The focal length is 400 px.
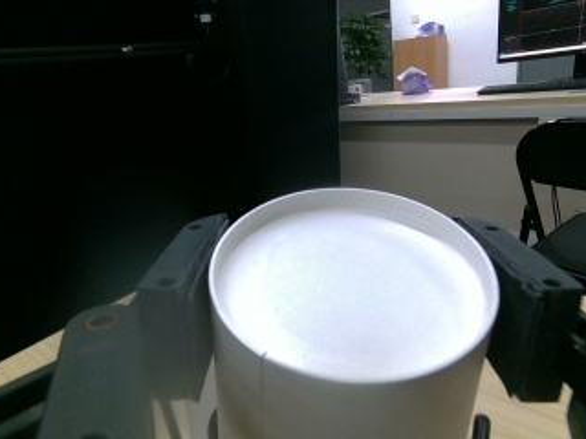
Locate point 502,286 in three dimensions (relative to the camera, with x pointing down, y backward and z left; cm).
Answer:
(1.4, -8.0, -4.3)

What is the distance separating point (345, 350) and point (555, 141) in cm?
96.5

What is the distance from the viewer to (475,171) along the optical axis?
1475 millimetres

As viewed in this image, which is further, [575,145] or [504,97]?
[504,97]

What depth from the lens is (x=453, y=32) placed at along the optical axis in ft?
11.150

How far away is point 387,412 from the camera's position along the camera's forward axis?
0.206 feet

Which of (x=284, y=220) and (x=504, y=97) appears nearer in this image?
(x=284, y=220)

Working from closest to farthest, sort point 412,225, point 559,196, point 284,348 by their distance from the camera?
point 284,348 → point 412,225 → point 559,196

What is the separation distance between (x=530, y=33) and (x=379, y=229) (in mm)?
1830

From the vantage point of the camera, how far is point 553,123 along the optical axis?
805 mm

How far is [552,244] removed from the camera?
0.986 m

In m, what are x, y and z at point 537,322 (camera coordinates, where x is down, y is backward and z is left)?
(0.019, -0.070, -0.044)

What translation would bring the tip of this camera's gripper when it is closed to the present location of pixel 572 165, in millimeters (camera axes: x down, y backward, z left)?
(-125, -737, -600)

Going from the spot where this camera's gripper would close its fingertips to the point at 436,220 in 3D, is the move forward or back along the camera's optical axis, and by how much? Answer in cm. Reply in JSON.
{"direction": "back", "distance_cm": 1.9}

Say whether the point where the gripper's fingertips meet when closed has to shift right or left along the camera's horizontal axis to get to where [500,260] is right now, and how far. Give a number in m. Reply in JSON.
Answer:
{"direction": "right", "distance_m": 0.032}

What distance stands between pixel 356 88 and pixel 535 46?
78.6 cm

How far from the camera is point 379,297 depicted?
0.080m

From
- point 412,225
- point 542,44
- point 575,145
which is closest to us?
point 412,225

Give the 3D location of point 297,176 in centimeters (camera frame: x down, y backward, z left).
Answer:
(-16.3, -150.9, -1.9)

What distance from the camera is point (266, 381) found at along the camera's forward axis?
0.067m

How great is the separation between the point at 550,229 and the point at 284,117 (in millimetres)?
1000

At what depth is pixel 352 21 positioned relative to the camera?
4.261m

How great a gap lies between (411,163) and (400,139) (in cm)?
10.8

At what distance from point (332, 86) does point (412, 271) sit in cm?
136.3

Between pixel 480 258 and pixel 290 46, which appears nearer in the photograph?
pixel 480 258

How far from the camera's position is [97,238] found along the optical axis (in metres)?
1.247

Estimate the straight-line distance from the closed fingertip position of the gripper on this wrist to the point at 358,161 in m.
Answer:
1.730
